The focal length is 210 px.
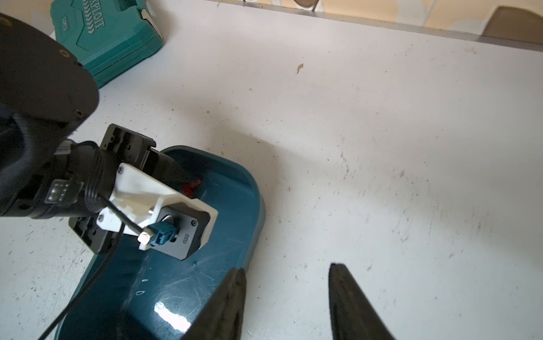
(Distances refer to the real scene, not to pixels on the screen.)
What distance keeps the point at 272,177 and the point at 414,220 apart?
18.1 cm

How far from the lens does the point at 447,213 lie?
0.238m

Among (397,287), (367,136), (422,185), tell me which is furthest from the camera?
(367,136)

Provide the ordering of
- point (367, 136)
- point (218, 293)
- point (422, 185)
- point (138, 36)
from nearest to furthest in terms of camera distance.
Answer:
point (218, 293) → point (422, 185) → point (367, 136) → point (138, 36)

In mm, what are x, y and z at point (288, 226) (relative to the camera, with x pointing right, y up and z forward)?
(23, -67, 274)

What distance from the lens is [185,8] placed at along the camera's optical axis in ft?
1.529

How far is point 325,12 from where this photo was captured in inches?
15.00

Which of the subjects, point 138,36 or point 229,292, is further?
point 138,36

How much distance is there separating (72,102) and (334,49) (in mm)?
343

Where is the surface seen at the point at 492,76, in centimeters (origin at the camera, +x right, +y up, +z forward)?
(30.5, 12.0, 27.3)

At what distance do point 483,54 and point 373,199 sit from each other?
262 millimetres

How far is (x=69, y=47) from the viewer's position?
412 mm

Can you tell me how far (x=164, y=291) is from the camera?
28.4 cm

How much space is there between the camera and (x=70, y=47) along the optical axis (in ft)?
1.348

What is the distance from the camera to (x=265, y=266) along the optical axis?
0.875 feet

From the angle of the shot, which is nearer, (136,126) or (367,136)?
(367,136)

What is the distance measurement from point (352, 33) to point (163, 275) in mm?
447

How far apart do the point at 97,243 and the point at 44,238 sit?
0.857ft

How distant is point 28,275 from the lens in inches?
13.37

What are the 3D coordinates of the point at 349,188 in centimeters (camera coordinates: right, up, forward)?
(10.2, -2.2, 27.1)

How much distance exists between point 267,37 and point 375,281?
39.6 centimetres

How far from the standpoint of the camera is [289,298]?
0.251 meters

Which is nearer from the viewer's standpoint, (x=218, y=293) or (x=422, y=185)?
(x=218, y=293)
